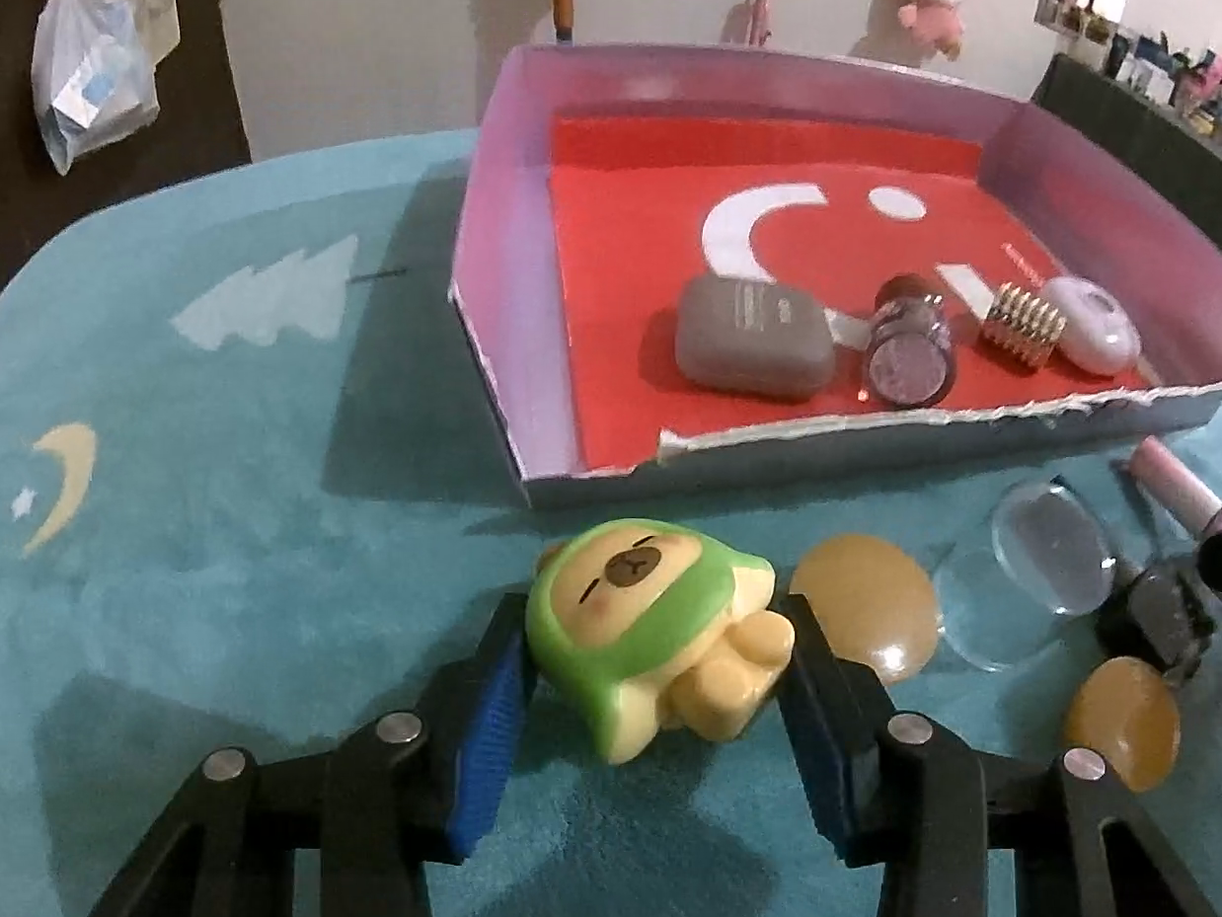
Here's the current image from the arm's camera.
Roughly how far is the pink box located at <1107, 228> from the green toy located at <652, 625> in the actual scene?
Best guess: 33.5 cm.
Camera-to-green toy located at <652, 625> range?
Somewhere near 9.2 cm.
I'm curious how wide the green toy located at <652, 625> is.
It measures about 4.0 cm.
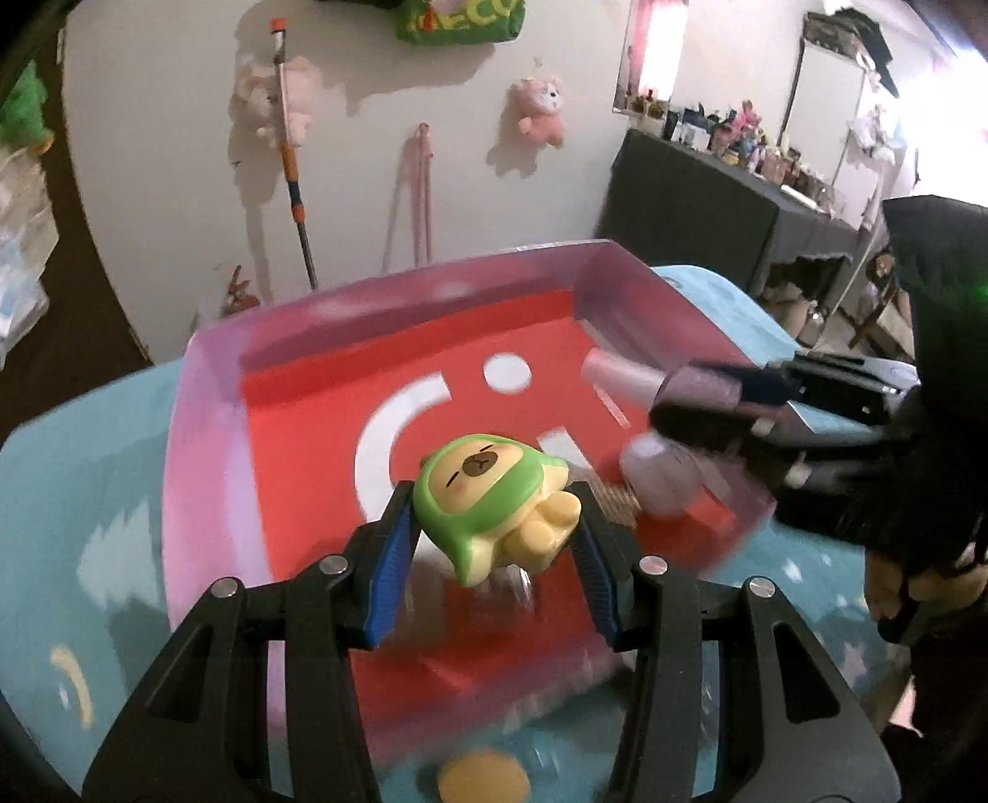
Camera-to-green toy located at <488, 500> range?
Somewhere near 9.2 cm.
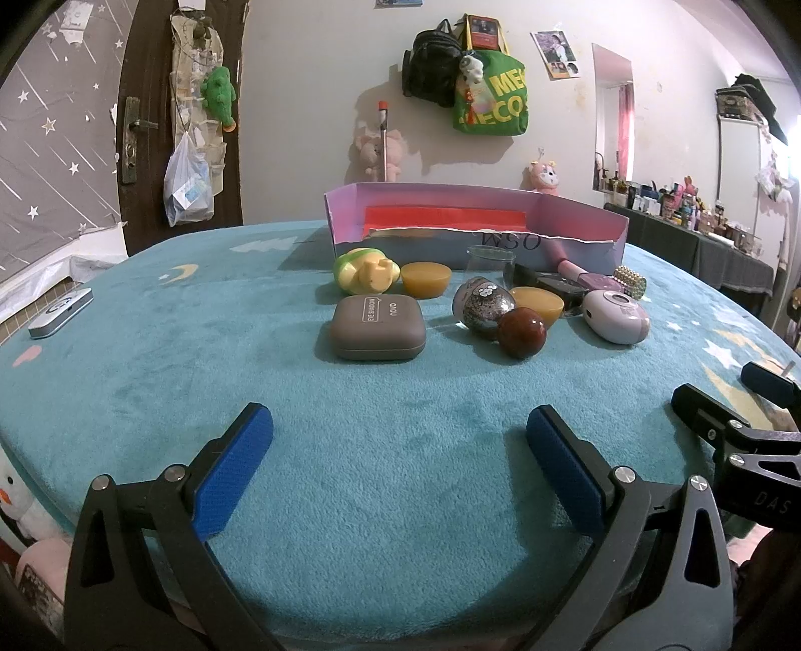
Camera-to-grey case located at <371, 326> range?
Somewhere near 14.9 cm.
